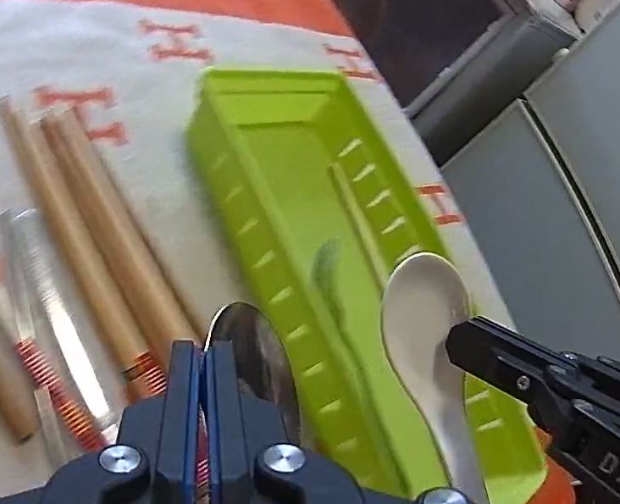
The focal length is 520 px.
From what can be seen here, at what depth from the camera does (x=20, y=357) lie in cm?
19.4

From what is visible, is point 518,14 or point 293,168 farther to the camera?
point 518,14

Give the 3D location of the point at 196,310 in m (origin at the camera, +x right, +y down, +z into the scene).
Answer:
(-0.055, 0.029, 0.249)

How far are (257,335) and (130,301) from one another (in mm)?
108

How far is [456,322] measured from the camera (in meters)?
0.20

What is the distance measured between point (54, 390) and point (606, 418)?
20.5 centimetres

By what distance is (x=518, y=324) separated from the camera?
73.1 centimetres

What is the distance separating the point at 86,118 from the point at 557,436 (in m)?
0.27

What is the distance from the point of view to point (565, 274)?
2.210ft

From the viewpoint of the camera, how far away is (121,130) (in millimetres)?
277

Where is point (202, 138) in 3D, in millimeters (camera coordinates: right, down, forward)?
(-60, -65, 288)

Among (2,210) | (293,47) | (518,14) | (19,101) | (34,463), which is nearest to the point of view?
(34,463)

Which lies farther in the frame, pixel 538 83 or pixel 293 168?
pixel 538 83

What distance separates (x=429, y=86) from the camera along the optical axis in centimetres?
78.7

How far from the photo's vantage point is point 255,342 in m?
0.15

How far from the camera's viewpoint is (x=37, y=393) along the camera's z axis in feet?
0.63

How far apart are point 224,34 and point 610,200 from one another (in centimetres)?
54.5

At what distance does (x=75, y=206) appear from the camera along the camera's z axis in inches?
9.41

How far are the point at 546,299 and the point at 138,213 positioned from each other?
24.57 inches

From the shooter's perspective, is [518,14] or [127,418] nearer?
[127,418]

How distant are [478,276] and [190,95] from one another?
10.21 inches

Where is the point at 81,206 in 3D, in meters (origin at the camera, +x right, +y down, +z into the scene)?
(-0.112, -0.022, 0.240)

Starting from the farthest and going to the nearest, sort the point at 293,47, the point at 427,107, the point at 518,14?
the point at 427,107, the point at 518,14, the point at 293,47
